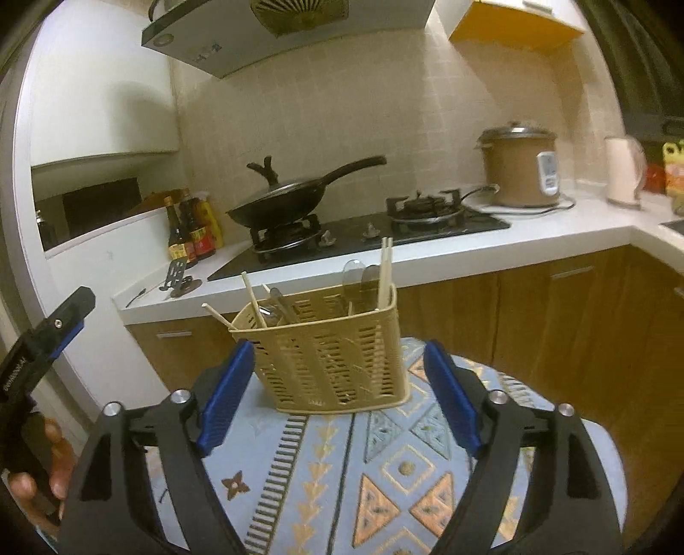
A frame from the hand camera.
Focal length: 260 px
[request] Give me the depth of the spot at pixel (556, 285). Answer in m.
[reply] 0.437m
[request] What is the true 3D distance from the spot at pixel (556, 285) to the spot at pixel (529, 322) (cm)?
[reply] 10.9cm
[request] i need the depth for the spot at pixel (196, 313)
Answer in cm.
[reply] 53.7cm
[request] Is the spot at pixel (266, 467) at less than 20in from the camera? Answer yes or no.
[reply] yes
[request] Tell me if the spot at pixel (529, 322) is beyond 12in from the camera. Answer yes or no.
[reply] yes
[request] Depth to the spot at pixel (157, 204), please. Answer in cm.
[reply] 85.4cm
